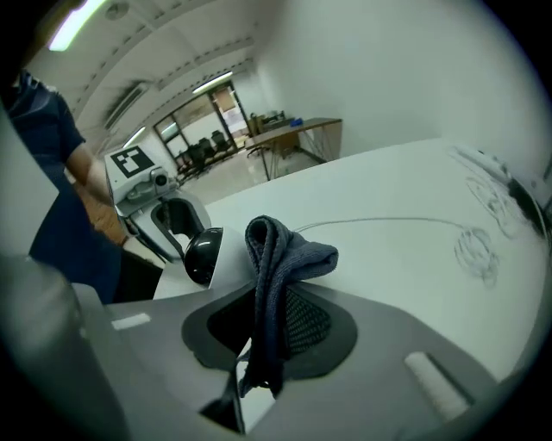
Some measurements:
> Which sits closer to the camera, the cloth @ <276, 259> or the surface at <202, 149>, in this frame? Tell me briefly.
The cloth @ <276, 259> is in front.
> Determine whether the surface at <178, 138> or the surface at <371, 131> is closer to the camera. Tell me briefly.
The surface at <371, 131>, I think.
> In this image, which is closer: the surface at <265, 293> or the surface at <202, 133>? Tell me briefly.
The surface at <265, 293>, I think.
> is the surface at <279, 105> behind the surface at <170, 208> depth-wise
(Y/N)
Y
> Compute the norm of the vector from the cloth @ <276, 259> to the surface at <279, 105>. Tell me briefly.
roughly 3.24 m
